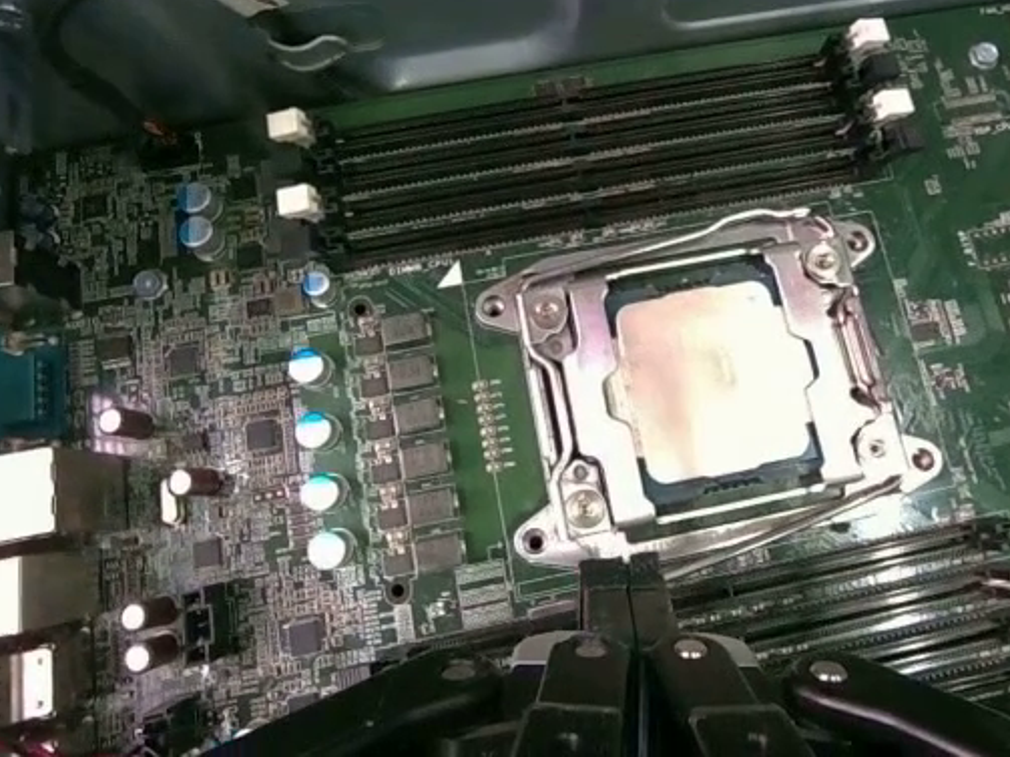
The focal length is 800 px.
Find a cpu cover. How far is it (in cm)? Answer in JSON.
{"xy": [571, 398], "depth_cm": 18.6}
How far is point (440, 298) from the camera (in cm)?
19.7
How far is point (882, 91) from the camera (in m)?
0.198
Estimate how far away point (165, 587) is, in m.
0.176
